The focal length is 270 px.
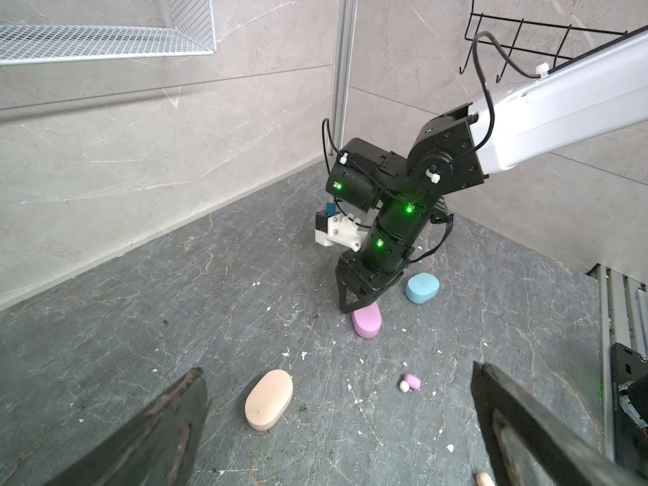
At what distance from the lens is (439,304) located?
0.458m

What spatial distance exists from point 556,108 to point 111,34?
19.57 inches

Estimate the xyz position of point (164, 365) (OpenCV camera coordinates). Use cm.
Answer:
(-20.2, 14.4, 36.9)

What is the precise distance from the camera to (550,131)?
0.193 metres

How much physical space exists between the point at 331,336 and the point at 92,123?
45.3cm

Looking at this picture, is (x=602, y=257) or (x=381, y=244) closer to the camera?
(x=381, y=244)

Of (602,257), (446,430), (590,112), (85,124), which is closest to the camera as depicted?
(590,112)

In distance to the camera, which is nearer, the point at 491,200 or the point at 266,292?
the point at 266,292

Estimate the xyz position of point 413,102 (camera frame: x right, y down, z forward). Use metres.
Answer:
(0.229, -0.336, 0.661)

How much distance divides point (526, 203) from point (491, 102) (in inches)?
20.31

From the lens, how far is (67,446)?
309mm

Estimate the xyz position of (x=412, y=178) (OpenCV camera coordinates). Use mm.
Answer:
(89, -60, 262)

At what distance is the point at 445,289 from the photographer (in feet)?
1.582

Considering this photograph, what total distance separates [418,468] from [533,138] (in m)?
0.331

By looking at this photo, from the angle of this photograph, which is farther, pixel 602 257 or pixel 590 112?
pixel 602 257

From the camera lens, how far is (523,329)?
43.2 centimetres

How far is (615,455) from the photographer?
1.036 ft

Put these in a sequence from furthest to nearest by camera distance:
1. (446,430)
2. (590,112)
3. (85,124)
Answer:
(85,124), (446,430), (590,112)

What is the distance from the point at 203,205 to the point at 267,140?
20.9 centimetres

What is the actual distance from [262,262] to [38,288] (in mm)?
322

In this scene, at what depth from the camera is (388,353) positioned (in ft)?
1.286

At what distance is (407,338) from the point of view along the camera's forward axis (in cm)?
41.1

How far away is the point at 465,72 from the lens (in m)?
0.559
